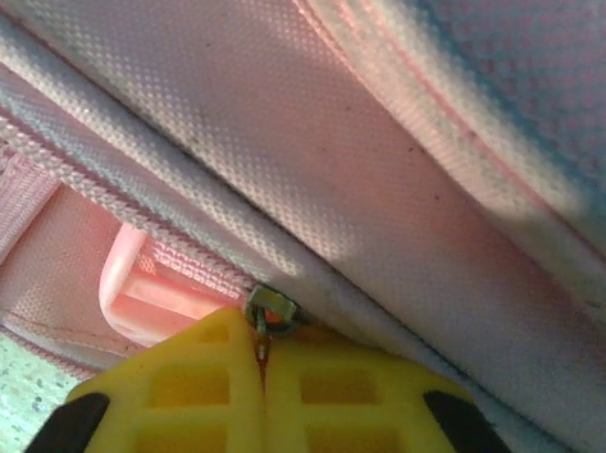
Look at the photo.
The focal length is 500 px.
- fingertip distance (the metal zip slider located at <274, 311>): 2.2 cm
